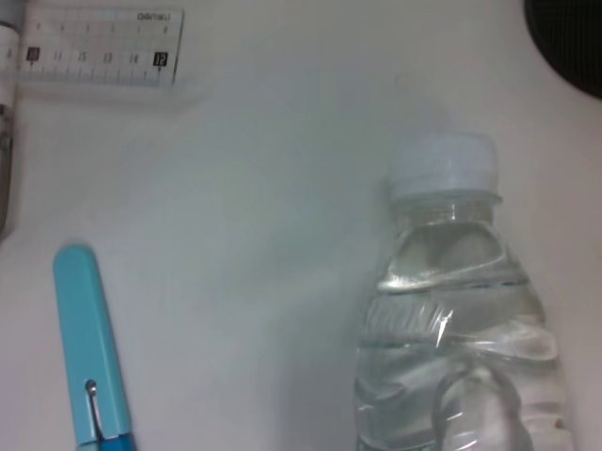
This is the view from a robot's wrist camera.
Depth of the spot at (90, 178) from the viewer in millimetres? 215 mm
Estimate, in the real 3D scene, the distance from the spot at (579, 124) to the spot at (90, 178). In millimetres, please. 179 mm
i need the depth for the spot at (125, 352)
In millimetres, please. 205 mm
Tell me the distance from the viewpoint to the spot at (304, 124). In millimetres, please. 212 mm
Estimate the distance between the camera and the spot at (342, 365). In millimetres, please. 198 mm
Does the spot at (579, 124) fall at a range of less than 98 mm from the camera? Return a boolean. false
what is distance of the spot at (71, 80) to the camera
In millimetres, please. 202 mm
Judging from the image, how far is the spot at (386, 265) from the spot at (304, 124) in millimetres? 60 mm
